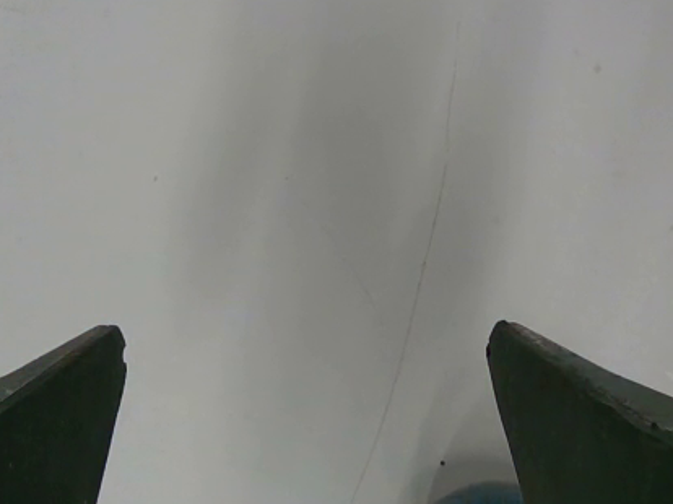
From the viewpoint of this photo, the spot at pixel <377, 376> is 0.32 meters away.
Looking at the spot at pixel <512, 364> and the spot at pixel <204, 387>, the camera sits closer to the spot at pixel <512, 364>.
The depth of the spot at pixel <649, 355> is 0.29 meters.
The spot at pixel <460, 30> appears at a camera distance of 0.32 meters.
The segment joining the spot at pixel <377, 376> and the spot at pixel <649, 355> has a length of 0.13 meters.
